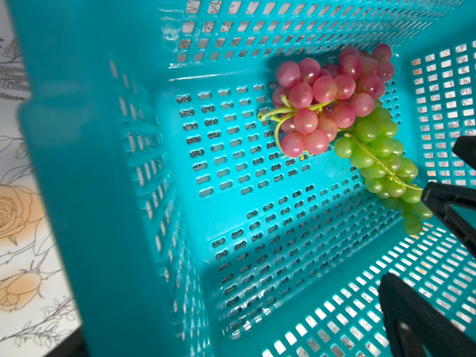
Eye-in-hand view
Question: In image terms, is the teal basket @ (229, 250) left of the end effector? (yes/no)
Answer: yes

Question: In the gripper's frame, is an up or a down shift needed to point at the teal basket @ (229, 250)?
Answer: down

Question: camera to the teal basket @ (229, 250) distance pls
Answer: 7.0 in

